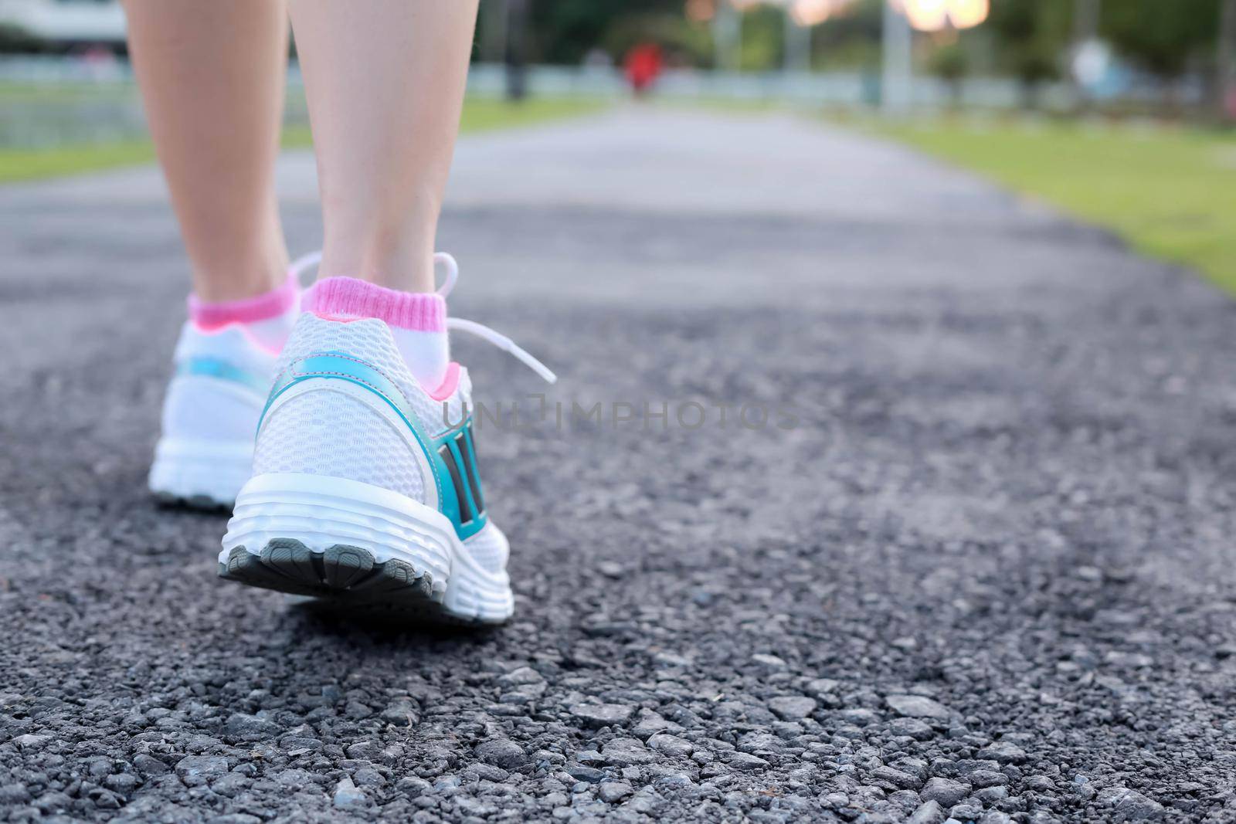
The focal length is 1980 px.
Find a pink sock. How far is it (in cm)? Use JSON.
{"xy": [397, 315], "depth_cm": 78.8}
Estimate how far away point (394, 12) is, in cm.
76.1
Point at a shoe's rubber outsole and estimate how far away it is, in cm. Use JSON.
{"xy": [358, 551], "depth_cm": 73.6}
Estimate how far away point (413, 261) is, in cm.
79.0
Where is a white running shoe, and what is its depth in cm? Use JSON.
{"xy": [370, 479], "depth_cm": 75.5}
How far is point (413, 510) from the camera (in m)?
0.761
